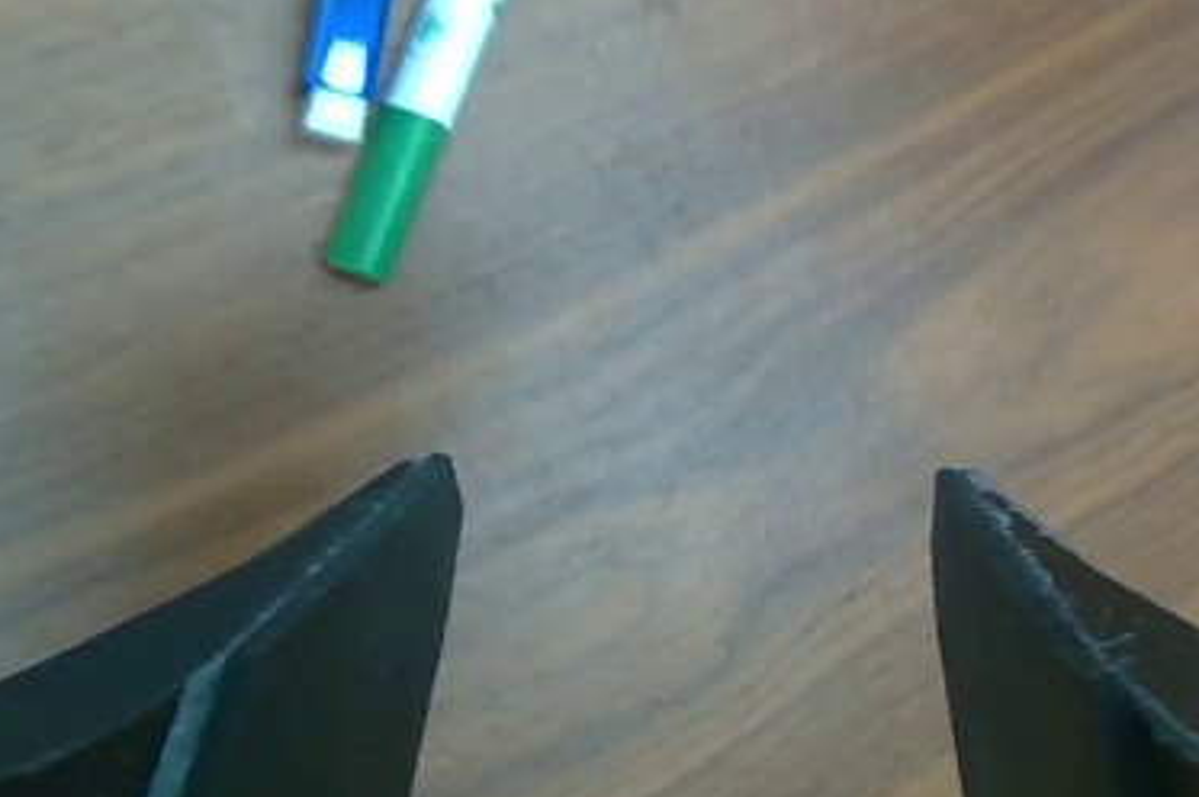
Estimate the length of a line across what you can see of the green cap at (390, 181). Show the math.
Physical span ≈ 3.0 cm
Endpoints: (357, 278), (414, 115)
Apparent span = √((414 − 357)² + (278 − 115)²) = 173 px
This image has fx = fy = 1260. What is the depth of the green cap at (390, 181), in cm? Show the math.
Depth = focal length × physical span / apparent span = 1260 × 3.0 / 173 = 21.8 cm
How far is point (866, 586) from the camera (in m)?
0.274
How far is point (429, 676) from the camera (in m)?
0.133
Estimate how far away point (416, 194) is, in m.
0.221
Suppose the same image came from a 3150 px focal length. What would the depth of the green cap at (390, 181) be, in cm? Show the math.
Depth = focal length × physical span / apparent span = 3150 × 3.0 / 173 = 54.6 cm
